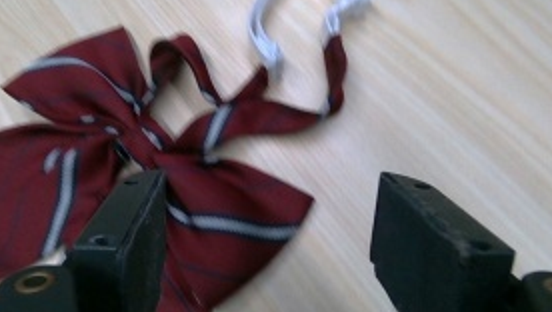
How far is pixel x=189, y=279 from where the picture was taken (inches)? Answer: Somewhere near 5.9in.
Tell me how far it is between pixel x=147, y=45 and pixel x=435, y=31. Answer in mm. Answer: 129mm or so.
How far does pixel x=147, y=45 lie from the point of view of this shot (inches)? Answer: 7.8in from the camera.
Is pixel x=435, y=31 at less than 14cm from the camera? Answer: No
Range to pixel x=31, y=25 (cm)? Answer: Looks like 20.1cm.
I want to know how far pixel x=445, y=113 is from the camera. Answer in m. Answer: It's about 0.188m away.
